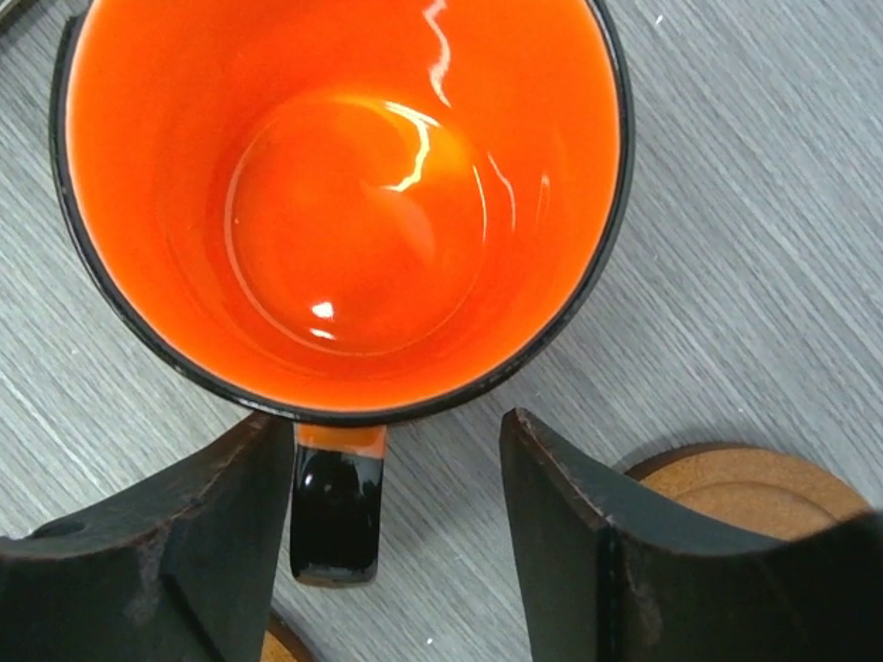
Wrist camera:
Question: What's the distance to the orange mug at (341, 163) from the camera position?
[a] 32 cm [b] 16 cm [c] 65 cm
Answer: b

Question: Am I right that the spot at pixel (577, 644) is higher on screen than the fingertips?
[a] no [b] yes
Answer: a

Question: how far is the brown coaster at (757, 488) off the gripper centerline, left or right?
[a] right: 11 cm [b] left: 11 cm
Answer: a

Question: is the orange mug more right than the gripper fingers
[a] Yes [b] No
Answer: b

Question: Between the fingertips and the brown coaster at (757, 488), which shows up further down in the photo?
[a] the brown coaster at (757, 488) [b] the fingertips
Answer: a

